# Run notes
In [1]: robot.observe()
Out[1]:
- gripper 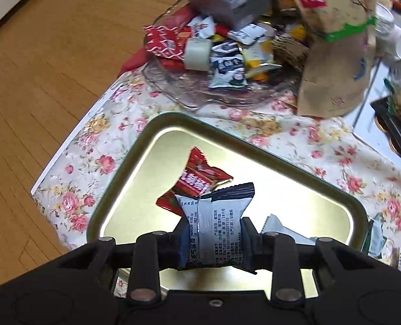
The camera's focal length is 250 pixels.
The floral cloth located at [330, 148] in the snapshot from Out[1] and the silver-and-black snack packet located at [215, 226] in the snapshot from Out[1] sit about 22.1 cm from each other.
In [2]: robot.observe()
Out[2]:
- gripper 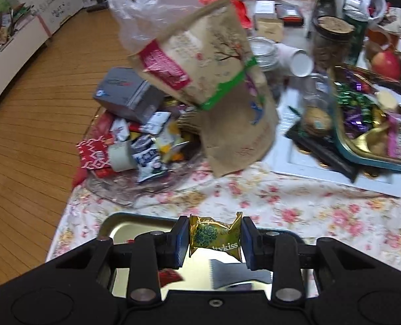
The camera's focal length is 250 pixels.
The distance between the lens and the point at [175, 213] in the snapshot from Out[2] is 35.7 cm.
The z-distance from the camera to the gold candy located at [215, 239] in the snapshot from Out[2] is 14.0 cm.
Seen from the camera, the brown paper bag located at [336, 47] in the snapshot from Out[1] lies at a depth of 23.2 cm.
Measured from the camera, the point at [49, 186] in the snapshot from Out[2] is 81.6 cm away.
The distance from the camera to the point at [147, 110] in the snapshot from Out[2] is 39.2 cm.
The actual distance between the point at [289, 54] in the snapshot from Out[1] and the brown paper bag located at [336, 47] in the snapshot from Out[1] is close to 8.0 cm.
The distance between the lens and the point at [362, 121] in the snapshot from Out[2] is 30.1 cm.
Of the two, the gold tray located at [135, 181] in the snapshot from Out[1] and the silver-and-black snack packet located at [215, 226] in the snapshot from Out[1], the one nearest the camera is the silver-and-black snack packet.
